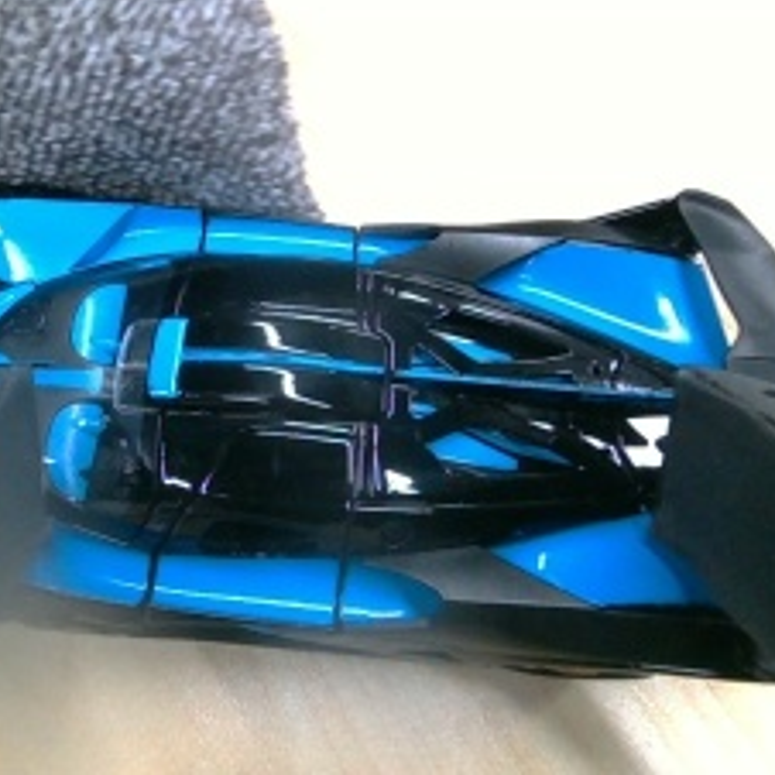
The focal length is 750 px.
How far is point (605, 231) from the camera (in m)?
0.111
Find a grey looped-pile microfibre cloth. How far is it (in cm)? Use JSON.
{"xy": [84, 63], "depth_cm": 11.5}
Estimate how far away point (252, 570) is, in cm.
9.5
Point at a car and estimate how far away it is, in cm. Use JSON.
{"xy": [358, 406], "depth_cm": 9.5}
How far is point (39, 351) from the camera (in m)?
0.108
